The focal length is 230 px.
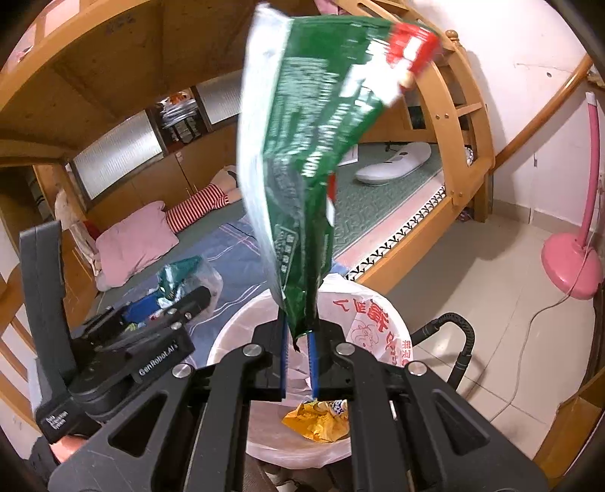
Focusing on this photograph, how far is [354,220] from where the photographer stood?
2.129 feet

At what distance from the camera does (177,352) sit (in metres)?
0.11

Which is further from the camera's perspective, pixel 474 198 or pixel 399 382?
pixel 474 198

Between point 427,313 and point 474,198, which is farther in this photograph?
point 474,198

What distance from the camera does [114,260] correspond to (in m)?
0.94

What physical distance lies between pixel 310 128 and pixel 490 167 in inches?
41.27

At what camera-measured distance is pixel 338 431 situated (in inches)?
11.19

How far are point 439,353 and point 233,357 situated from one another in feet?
2.32

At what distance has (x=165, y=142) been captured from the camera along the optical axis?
143.6 cm

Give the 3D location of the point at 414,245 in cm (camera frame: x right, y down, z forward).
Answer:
(30.2, -0.2, 56.7)

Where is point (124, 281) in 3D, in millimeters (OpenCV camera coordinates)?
(-905, 186, 945)

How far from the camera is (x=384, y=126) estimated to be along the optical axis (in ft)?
3.83

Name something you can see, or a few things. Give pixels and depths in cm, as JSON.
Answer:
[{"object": "tall green-and-red snack bag", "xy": [313, 151], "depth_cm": 6.3}]

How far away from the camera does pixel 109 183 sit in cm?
126.2

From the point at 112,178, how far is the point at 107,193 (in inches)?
4.99

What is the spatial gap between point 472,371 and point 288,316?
685 millimetres

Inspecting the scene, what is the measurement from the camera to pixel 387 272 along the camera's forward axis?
53.4 cm

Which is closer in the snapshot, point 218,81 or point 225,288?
point 225,288
